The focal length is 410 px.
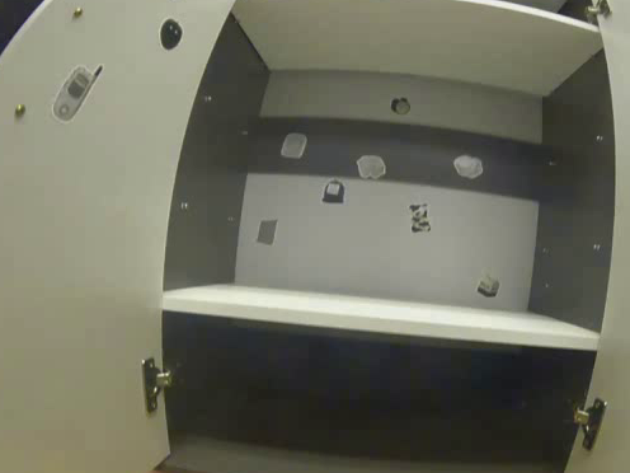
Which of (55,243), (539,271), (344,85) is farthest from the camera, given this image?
(344,85)

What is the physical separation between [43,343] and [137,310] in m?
0.127

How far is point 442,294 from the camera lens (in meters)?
0.615

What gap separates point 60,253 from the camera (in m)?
0.252

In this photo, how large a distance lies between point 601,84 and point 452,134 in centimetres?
27.5

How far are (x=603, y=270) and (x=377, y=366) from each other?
37.3cm

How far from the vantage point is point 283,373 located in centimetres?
60.7

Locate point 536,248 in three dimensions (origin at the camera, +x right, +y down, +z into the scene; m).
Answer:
(0.353, 0.009, 0.587)

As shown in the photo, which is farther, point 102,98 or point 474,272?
point 474,272

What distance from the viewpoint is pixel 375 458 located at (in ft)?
1.250

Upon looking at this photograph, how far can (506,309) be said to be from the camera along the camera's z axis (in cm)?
59.4

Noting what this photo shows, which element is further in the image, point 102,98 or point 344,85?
point 344,85

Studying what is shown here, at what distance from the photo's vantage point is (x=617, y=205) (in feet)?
1.128

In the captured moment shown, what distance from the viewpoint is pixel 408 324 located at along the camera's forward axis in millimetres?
347

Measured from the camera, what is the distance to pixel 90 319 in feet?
0.920

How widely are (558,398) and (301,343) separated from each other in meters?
0.385

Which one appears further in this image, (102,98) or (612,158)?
(612,158)

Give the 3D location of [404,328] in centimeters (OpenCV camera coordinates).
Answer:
(8.0, 9.3, 34.7)

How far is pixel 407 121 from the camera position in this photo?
2.176 ft

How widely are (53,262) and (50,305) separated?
0.033 meters

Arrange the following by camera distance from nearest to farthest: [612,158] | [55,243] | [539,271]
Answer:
[55,243] → [612,158] → [539,271]

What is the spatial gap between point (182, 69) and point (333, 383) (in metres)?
0.544

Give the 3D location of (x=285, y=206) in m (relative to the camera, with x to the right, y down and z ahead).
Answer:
(-0.050, -0.057, 0.671)
